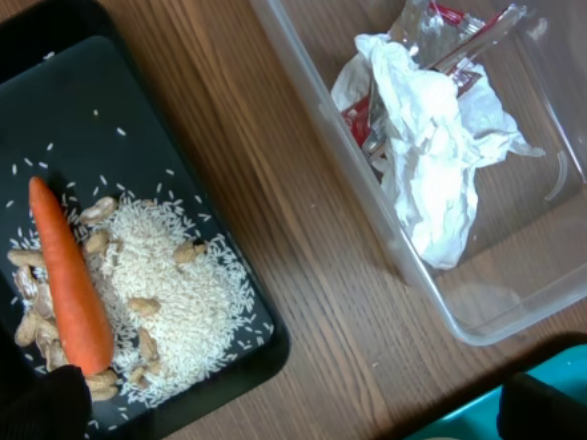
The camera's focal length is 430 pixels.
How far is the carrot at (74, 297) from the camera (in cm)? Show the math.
Actual size: about 13.4 cm
Edge pixels: (39, 178), (97, 373)
Apparent size = sqrt((97 - 39)^2 + (373 - 178)^2) = 203 px
Depth = focal length * actual size / apparent size = 430 * 13.4 / 203 = 28.4 cm
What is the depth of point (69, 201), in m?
0.297
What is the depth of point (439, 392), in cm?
33.0
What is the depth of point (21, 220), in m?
0.296
